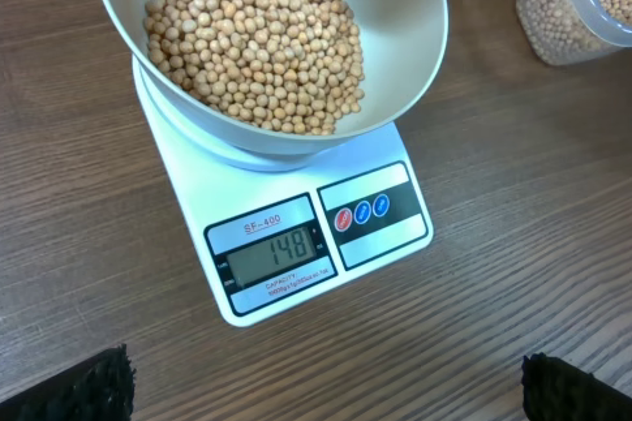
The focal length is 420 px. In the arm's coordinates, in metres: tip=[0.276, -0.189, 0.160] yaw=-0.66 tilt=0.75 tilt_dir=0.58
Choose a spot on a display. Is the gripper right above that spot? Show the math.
Display: at (275, 254)
Spot straight below the gripper: (253, 345)
Gap right in the picture ≈ 0.008 m
Gap up in the picture ≈ 0.053 m
Picture right, in the arm's axes = (cos(yaw), sin(yaw)) = (cos(-0.66), sin(-0.66)) = (0.790, -0.613)
Picture up, in the arm's axes = (-sin(yaw), cos(yaw)) = (0.613, 0.790)
Move = gap right * picture right + gap up * picture up = 0.008 * (0.790, -0.613) + 0.053 * (0.613, 0.790) = (0.039, 0.037) m
Goal = tip + move = (0.276, -0.189) + (0.039, 0.037) = (0.315, -0.152) m
Distance to move = sqrt(0.039^2 + 0.037^2) = 0.054 m
Lined up (within 0.02 m)? 0.054 >= 0.02, so no
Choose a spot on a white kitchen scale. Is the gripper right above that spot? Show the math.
White kitchen scale: at (301, 219)
Spot straight below the gripper: (253, 345)
Gap right in the picture ≈ 0.023 m
Gap up in the picture ≈ 0.076 m
Picture right, in the arm's axes = (cos(yaw), sin(yaw)) = (cos(-0.66), sin(-0.66)) = (0.790, -0.613)
Picture up, in the arm's axes = (-sin(yaw), cos(yaw)) = (0.613, 0.790)
Move = gap right * picture right + gap up * picture up = 0.023 * (0.790, -0.613) + 0.076 * (0.613, 0.790) = (0.065, 0.046) m
Goal = tip + move = (0.276, -0.189) + (0.065, 0.046) = (0.341, -0.143) m
Distance to move = sqrt(0.065^2 + 0.046^2) = 0.080 m
Lined up (within 0.02 m)? 0.080 >= 0.02, so no
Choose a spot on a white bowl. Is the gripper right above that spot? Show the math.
White bowl: at (399, 14)
Spot straight below the gripper: (253, 345)
Gap right in the picture ≈ 0.066 m
Gap up in the picture ≈ 0.193 m
Picture right, in the arm's axes = (cos(yaw), sin(yaw)) = (cos(-0.66), sin(-0.66)) = (0.790, -0.613)
Picture up, in the arm's axes = (-sin(yaw), cos(yaw)) = (0.613, 0.790)
Move = gap right * picture right + gap up * picture up = 0.066 * (0.790, -0.613) + 0.193 * (0.613, 0.790) = (0.170, 0.112) m
Goal = tip + move = (0.276, -0.189) + (0.170, 0.112) = (0.446, -0.077) m
Distance to move = sqrt(0.170^2 + 0.112^2) = 0.204 m
Lined up (within 0.02 m)? 0.204 >= 0.02, so no
